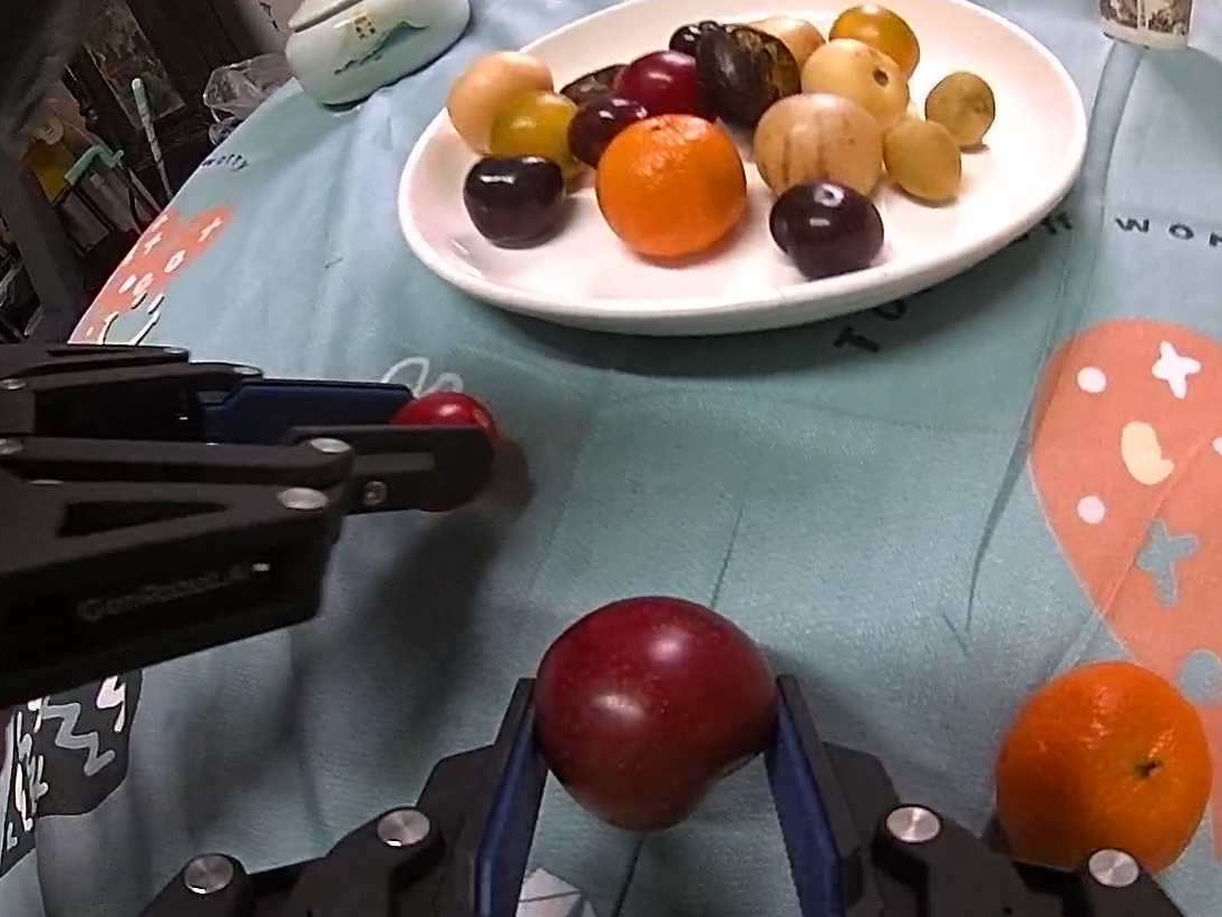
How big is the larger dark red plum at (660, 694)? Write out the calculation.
Real span: about 3.8 cm
Opposite edges: (559, 780), (738, 628)
Span in the image = sqrt((738 - 559)^2 + (780 - 628)^2) = 235 px
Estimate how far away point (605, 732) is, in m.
0.10
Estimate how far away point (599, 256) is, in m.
0.21
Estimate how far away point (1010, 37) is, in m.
0.20
